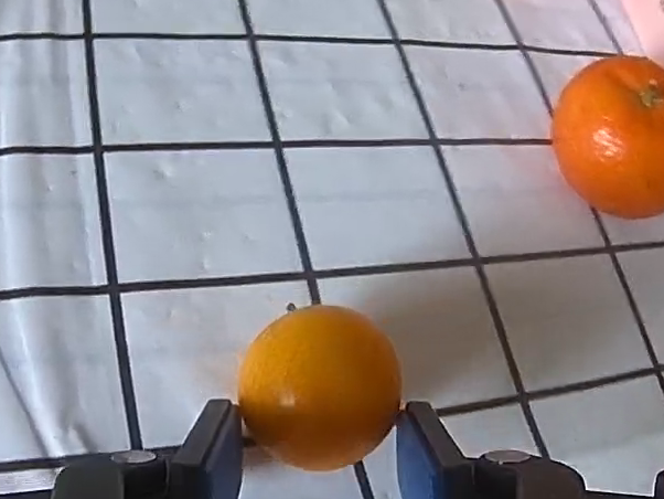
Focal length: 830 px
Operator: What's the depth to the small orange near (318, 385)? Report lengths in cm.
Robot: 14.0 cm
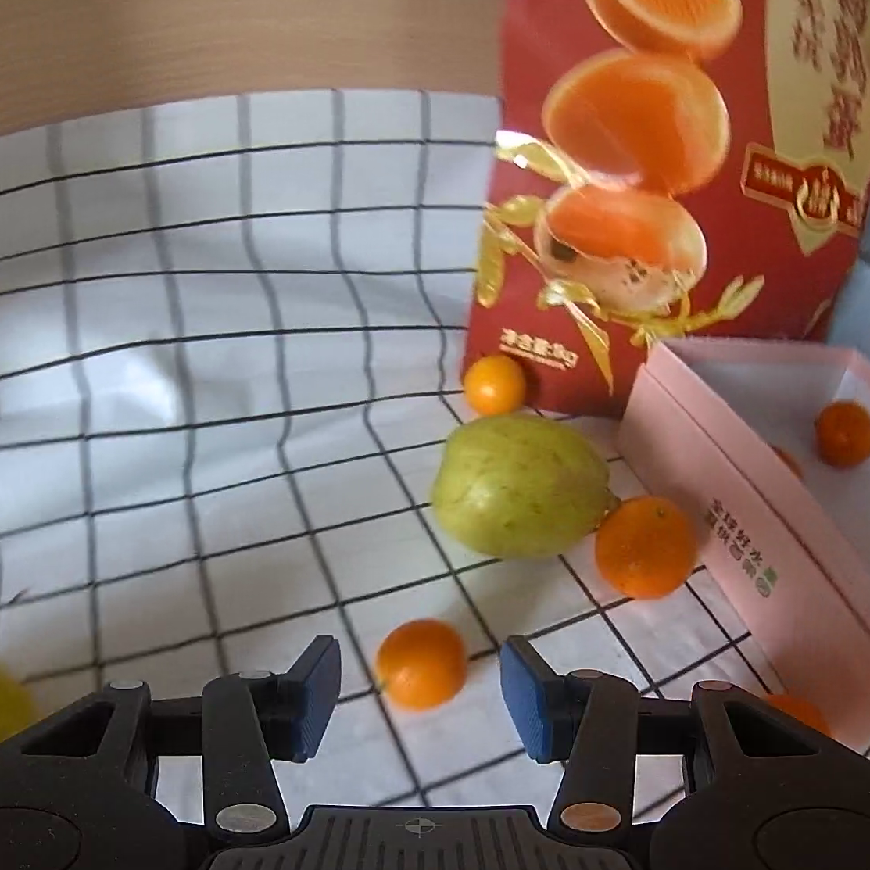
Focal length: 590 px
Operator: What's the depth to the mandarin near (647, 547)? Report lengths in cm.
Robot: 21.1 cm
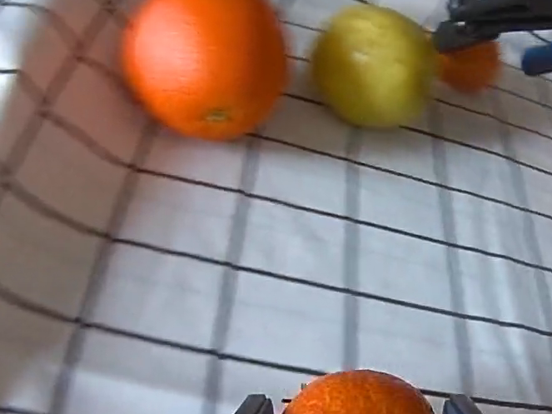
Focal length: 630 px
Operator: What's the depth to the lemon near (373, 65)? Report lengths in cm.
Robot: 27.5 cm
